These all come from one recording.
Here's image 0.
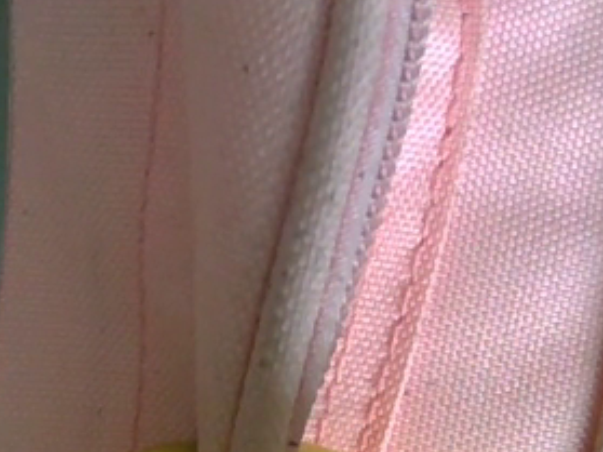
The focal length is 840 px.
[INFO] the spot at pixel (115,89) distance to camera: 9 cm
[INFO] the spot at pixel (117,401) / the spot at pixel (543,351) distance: 5 cm
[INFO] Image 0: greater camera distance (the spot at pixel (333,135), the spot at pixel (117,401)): The spot at pixel (117,401)
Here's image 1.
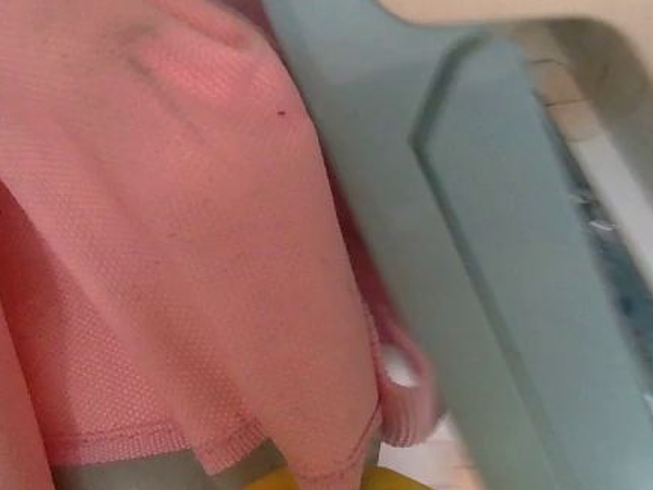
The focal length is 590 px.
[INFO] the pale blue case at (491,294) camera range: 9 cm
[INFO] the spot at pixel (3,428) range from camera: 10 cm
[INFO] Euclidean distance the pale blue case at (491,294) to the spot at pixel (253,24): 5 cm
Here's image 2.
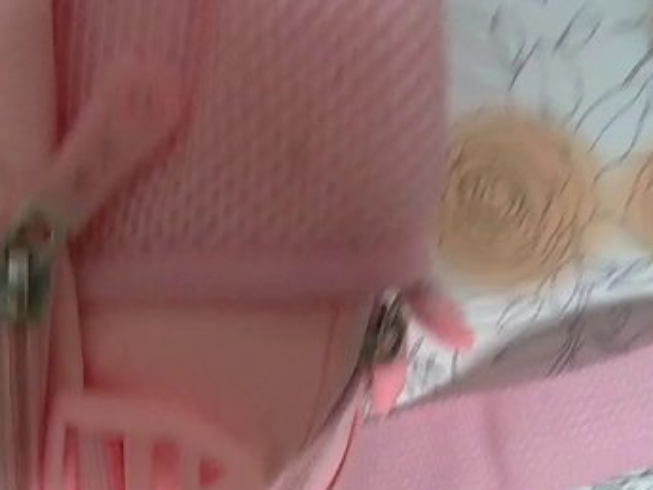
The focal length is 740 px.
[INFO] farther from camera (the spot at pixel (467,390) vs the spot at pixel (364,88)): The spot at pixel (467,390)
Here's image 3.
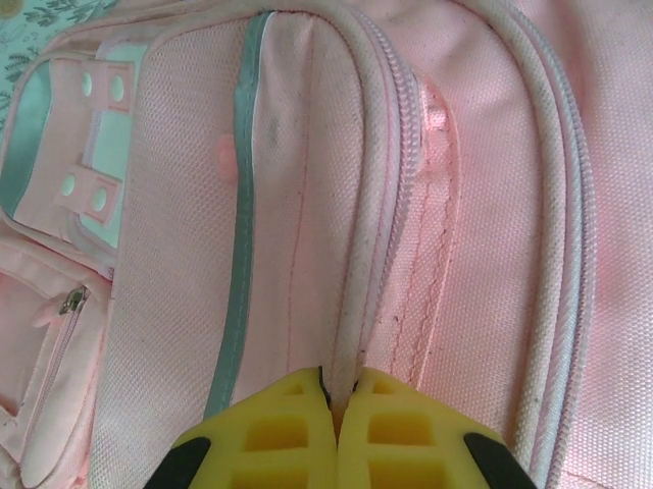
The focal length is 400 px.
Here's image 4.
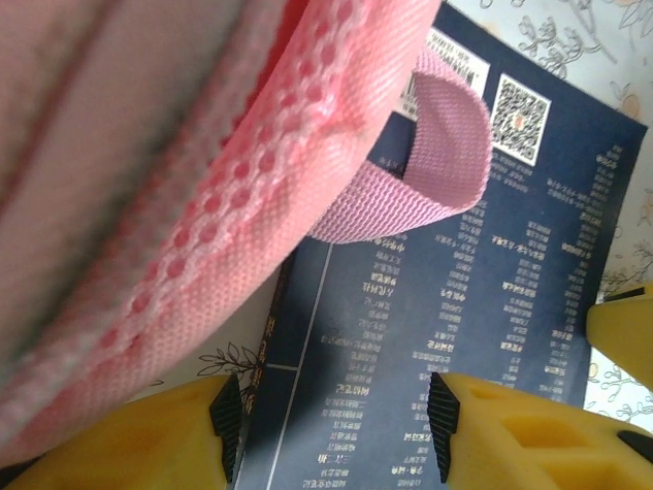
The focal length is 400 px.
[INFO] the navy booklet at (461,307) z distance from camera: 13 cm
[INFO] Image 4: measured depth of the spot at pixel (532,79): 14 cm
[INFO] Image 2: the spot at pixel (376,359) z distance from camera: 13 cm
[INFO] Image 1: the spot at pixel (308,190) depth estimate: 8 cm
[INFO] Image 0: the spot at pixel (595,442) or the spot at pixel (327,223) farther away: The spot at pixel (595,442)
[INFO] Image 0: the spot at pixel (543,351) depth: 10 cm
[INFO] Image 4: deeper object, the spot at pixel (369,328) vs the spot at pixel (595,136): The spot at pixel (595,136)
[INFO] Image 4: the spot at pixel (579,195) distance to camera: 15 cm
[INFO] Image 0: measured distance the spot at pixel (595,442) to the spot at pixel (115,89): 7 cm
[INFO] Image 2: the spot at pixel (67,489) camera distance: 12 cm
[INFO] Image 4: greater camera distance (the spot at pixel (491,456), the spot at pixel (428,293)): The spot at pixel (428,293)
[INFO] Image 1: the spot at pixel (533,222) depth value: 8 cm
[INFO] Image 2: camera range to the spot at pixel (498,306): 17 cm
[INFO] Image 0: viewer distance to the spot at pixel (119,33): 9 cm
